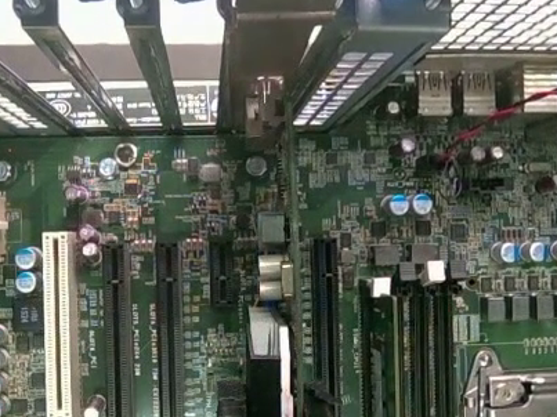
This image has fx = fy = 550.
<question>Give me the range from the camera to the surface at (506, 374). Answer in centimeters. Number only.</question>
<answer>22.8</answer>
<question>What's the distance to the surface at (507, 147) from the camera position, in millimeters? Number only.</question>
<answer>235</answer>
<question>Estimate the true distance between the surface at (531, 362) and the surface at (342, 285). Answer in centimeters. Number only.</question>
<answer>8.7</answer>
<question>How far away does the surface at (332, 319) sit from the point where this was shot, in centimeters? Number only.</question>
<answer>21.9</answer>
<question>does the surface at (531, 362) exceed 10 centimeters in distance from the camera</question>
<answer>Yes</answer>
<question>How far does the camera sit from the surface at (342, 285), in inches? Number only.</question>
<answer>8.8</answer>
